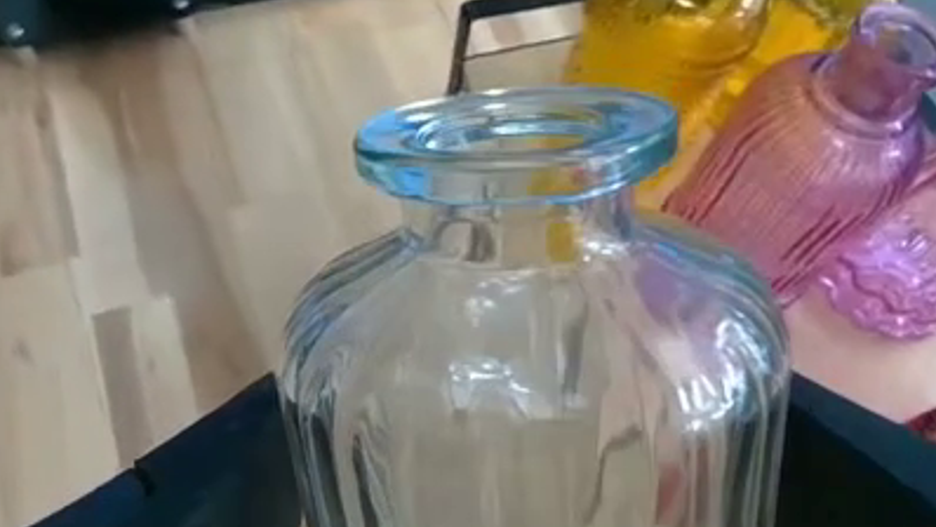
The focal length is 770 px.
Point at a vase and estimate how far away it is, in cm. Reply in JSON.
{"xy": [535, 384], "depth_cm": 7.0}
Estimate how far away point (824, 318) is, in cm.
31.5
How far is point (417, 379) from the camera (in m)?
0.072
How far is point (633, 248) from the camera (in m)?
0.077
